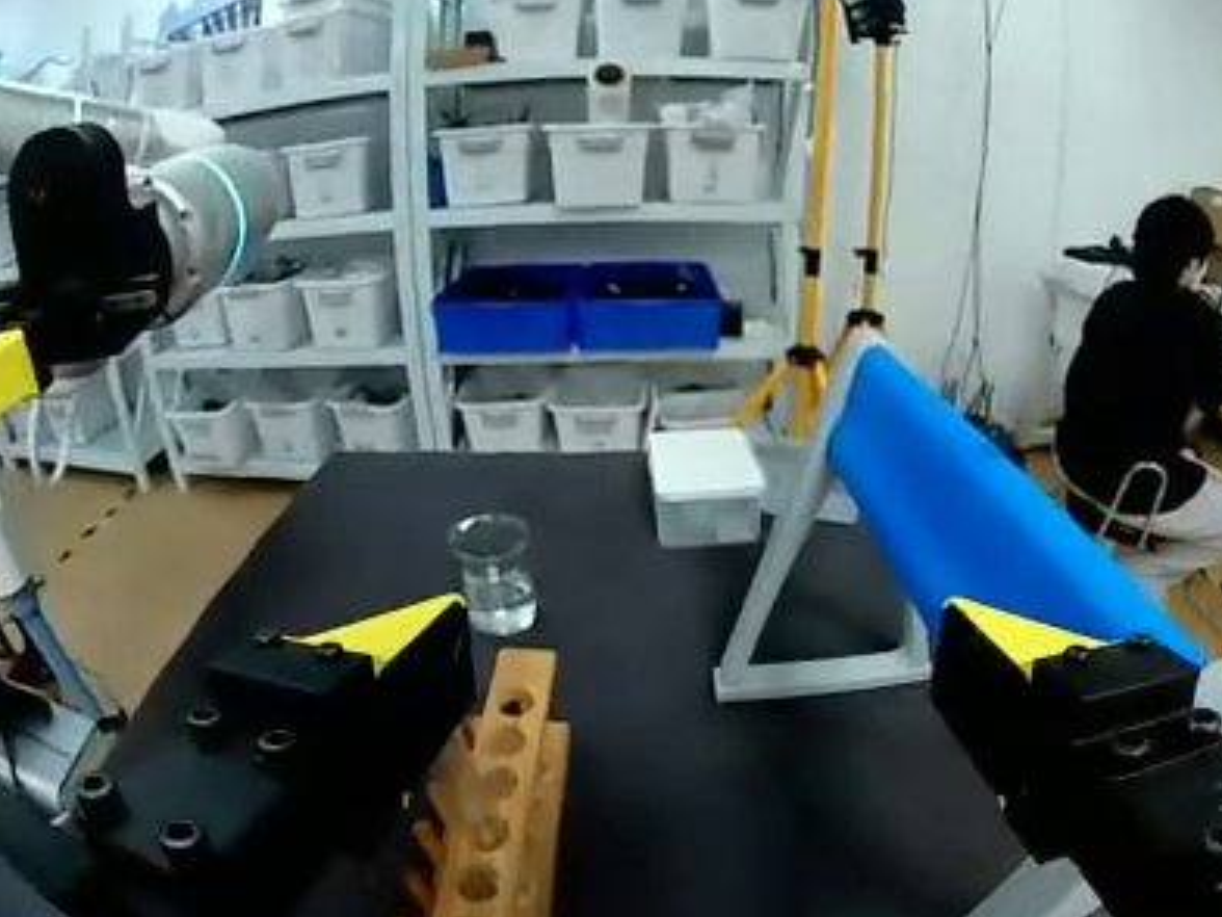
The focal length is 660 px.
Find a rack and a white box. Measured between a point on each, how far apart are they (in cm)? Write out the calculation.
Rack: at (487, 849), depth ≈ 23.5 cm
White box: at (709, 475), depth ≈ 63.3 cm
Difference in the image plane ≈ 16.2 cm
Depth difference = 63.3 - 23.5 = 39.8 cm
Straight-line distance = √(difference in the image plane² + depth difference²) = √(16.2² + 39.8²) = 43.0 cm
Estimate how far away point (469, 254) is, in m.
2.331
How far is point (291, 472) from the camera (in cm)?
198.1
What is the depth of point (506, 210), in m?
1.789
